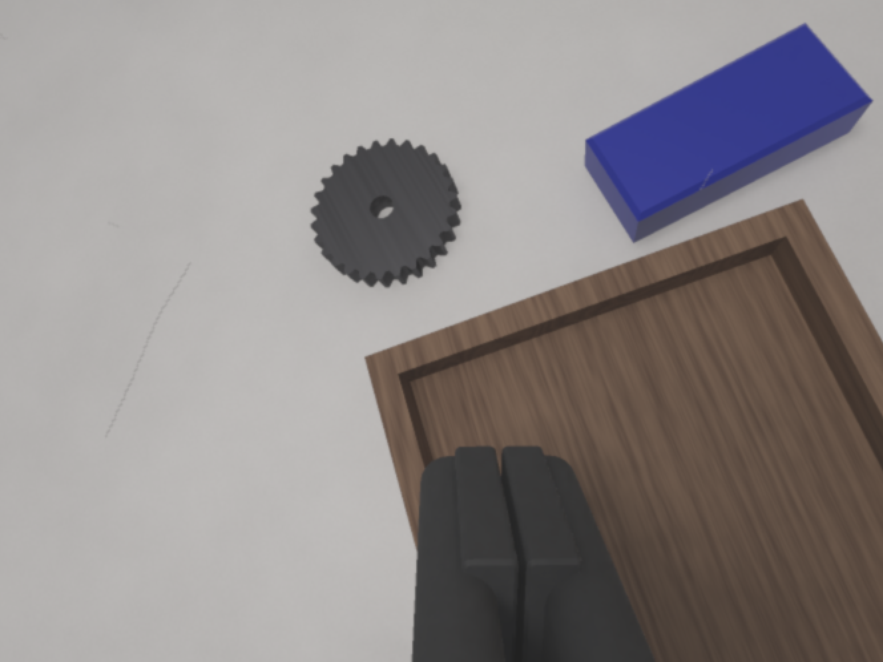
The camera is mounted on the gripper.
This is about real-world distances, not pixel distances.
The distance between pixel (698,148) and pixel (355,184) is 9 centimetres.
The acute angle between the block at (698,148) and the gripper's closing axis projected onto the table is 25 degrees.
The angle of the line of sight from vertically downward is 19 degrees.
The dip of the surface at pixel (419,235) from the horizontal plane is 0 degrees.
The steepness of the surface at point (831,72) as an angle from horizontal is 0 degrees.
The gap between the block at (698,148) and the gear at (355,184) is 3 centimetres.
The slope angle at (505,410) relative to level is 0 degrees.
